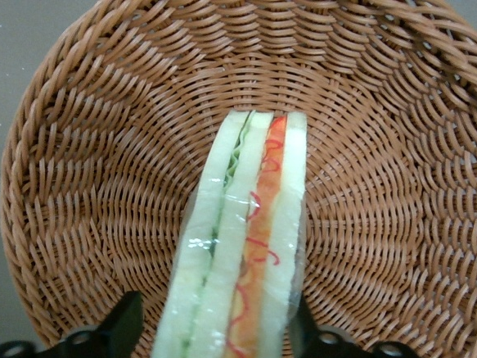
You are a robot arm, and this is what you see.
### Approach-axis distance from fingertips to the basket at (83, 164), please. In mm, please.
54 mm

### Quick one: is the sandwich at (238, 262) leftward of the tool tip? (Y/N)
N

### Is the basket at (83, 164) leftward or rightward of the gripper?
left

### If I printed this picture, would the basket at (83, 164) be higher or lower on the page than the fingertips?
higher

